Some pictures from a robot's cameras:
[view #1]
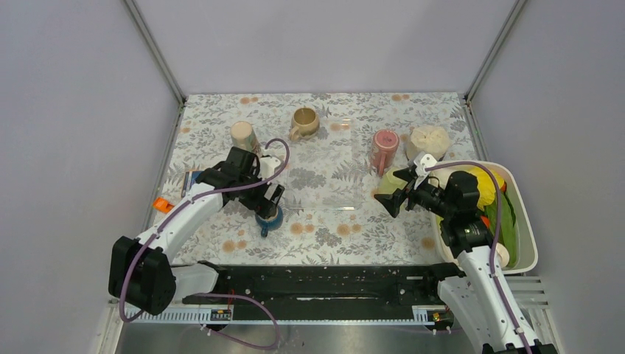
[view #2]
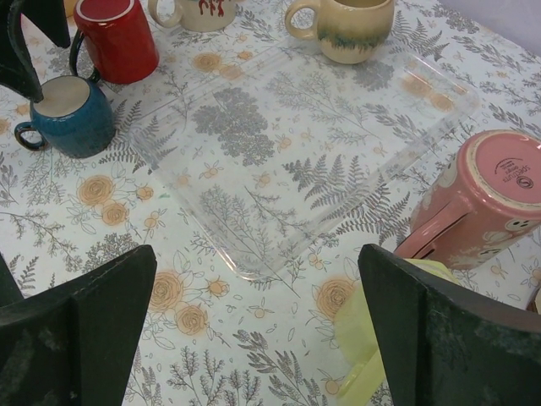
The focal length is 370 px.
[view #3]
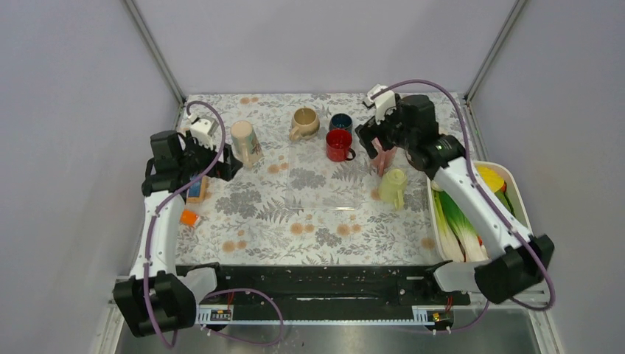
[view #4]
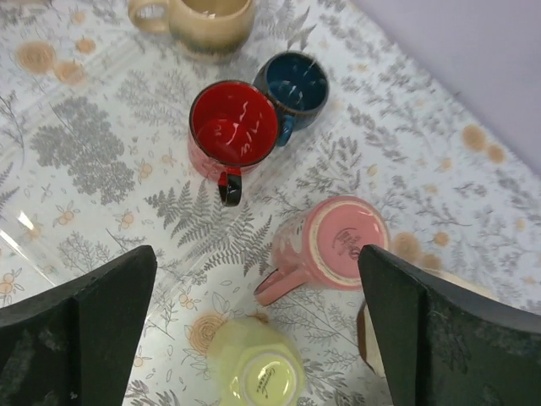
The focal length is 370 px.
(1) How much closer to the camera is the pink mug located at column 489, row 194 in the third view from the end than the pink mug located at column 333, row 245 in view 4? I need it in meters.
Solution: 0.048 metres.
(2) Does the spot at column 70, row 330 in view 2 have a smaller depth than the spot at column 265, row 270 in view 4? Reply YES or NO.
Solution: YES.
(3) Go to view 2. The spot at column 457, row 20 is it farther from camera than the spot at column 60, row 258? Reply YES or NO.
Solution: YES.
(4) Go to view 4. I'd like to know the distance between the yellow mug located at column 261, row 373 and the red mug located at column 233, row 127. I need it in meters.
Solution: 0.260 metres.
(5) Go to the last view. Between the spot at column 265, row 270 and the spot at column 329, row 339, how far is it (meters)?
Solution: 0.110 metres.
